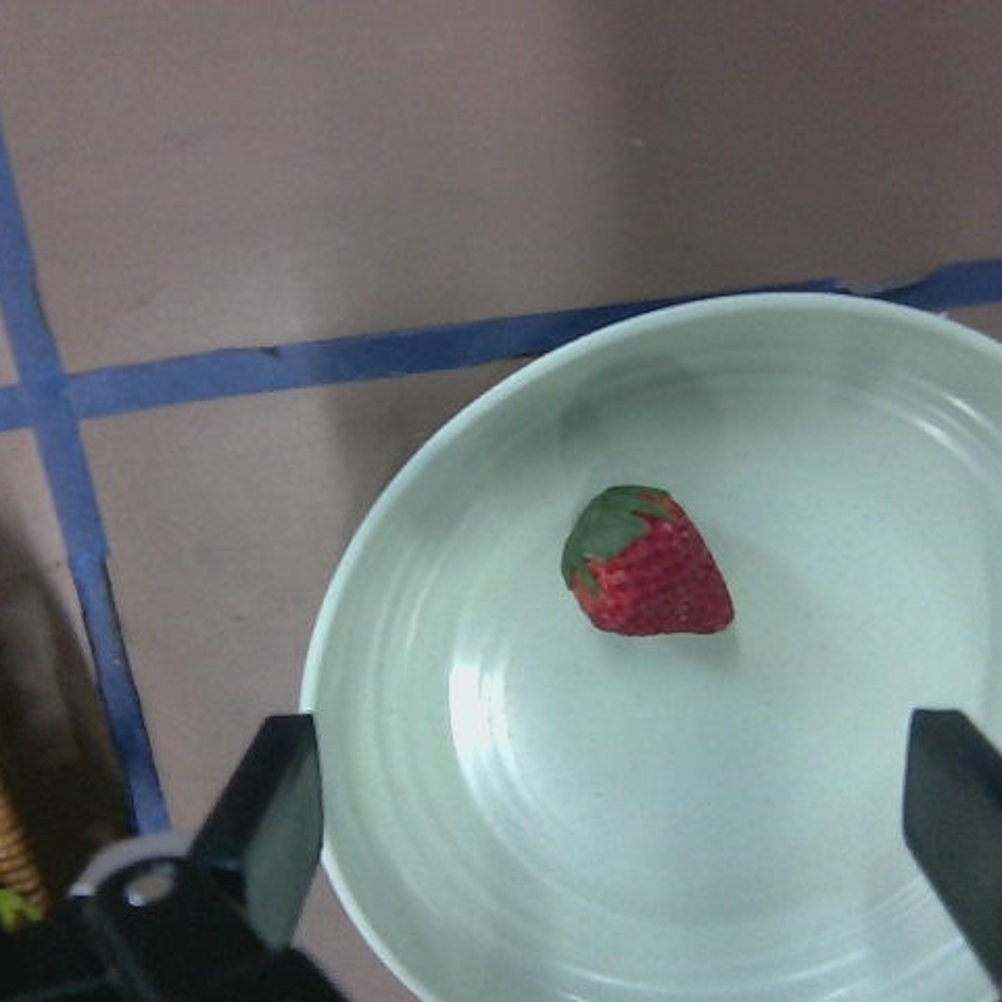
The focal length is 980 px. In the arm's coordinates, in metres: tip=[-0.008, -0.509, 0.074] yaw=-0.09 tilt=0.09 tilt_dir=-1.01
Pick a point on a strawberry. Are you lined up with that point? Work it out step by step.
Strawberry: at (641, 575)
Going straight down, the gripper lands at: (588, 623)
Error right in the picture ≈ 0.011 m
Error up in the picture ≈ 0.012 m
Picture right, in the arm's axes = (cos(yaw), sin(yaw)) = (cos(-0.09), sin(-0.09)) = (0.996, -0.090)
Picture up, in the arm's axes = (-sin(yaw), cos(yaw)) = (0.090, 0.996)
Move = error right × picture right + error up × picture up = 0.011 × (0.996, -0.090) + 0.012 × (0.090, 0.996) = (0.012, 0.011) m
Target = tip + move = (-0.008, -0.509) + (0.012, 0.011) = (0.004, -0.498) m
Length of the move = √(0.012² + 0.011²) = 0.016 m
Lined up (within 0.02 m)? 0.016 < 0.02, so yes
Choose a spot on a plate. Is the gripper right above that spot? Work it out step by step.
Plate: at (577, 813)
Going straight down, the gripper lands at: (588, 623)
Error right in the picture ≈ -0.001 m
Error up in the picture ≈ -0.058 m
Picture right, in the arm's axes = (cos(yaw), sin(yaw)) = (cos(-0.09), sin(-0.09)) = (0.996, -0.090)
Picture up, in the arm's axes = (-sin(yaw), cos(yaw)) = (0.090, 0.996)
Move = error right × picture right + error up × picture up = -0.001 × (0.996, -0.090) + (-0.058) × (0.090, 0.996) = (-0.006, -0.058) m
Target = tip + move = (-0.008, -0.509) + (-0.006, -0.058) = (-0.014, -0.567) m
Length of the move = √((-0.006)² + (-0.058)²) = 0.058 m
Lined up (within 0.02 m)? 0.058 ≥ 0.02, so no
